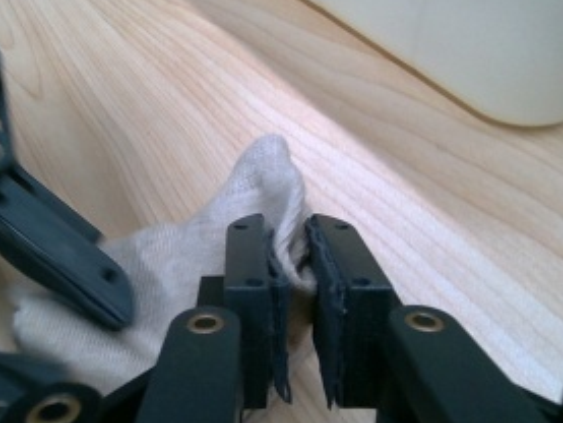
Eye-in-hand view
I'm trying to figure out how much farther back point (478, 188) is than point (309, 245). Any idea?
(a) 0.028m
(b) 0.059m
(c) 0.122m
b

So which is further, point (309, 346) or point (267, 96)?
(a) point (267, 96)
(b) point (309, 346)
a

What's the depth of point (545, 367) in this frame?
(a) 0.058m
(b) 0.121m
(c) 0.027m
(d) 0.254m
b

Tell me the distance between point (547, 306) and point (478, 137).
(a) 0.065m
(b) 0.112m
a

